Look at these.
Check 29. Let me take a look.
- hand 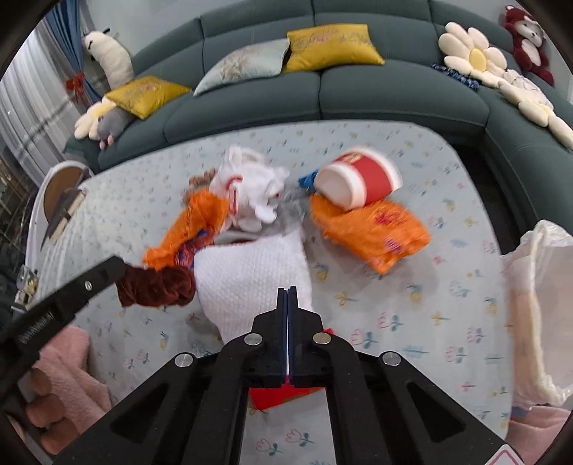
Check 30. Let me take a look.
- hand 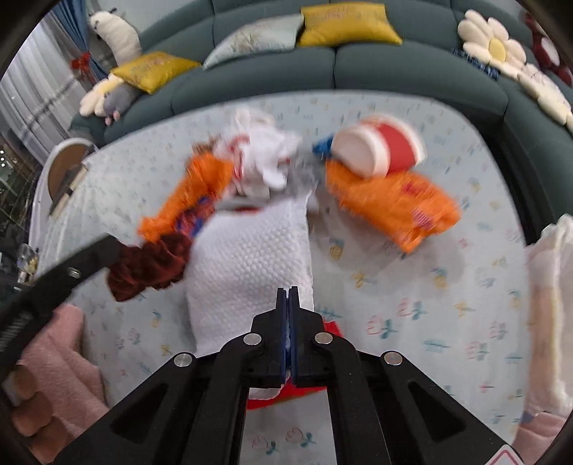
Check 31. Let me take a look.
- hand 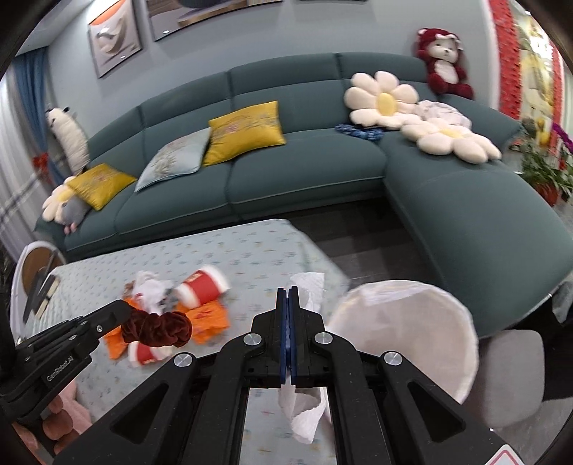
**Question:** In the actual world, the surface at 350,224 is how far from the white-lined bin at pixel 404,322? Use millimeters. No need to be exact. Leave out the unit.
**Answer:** 824

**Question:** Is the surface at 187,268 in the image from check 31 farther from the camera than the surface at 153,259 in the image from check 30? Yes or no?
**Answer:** Yes

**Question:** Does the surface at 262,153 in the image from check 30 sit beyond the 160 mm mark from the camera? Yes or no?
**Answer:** Yes

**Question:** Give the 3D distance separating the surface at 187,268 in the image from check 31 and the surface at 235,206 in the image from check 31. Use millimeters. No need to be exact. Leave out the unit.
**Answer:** 501

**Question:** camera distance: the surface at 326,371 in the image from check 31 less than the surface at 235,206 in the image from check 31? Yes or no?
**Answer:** Yes

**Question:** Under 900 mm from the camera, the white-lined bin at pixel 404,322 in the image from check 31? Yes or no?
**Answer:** Yes

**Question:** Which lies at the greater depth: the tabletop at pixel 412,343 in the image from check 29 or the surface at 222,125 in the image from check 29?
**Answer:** surface at 222,125 in the image from check 29

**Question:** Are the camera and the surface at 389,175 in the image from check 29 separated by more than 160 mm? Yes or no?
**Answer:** Yes

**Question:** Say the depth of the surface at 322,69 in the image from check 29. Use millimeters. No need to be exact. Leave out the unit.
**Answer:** 747

